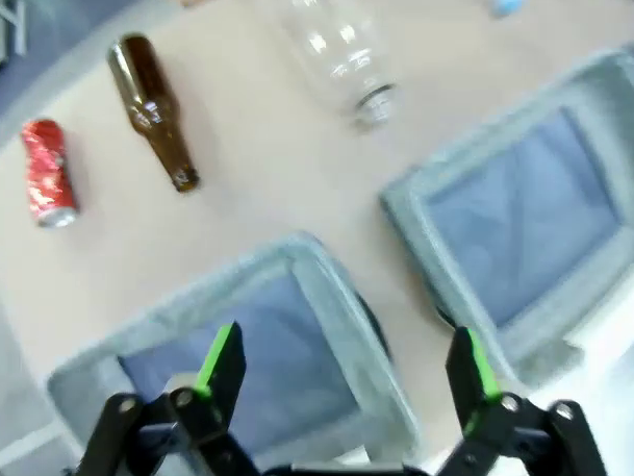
Let me know the depth of the surface at <484, 75>. Answer in m. No need to be exact.
Answer:
0.36 meters
Along the camera's depth axis, how much farther is the surface at <558, 373> than the surface at <228, 341> in m? No need to be exact.
Answer:
0.14 meters
Tell me the distance from the viewpoint to the surface at <405, 82>. Answer in m. No need to be exact.
Answer:
0.36 meters
how far apart the surface at <475, 181> and the surface at <558, 373>
Answer in m. No need to be exact.
Answer:
0.20 meters
Is the separation between the surface at <561, 198> and the camera under 0.6 meters?
Answer:
Yes
How far are the surface at <484, 75> and the surface at <561, 198> from each other in m? No need to be exact.
Answer:
0.16 meters
Quick one: depth of the surface at <475, 181> in m? No need to be exact.
Answer:
0.35 meters
Compute the depth of the surface at <7, 206> in camera coordinates. Answer in m. No need to be exact.
Answer:
0.38 meters
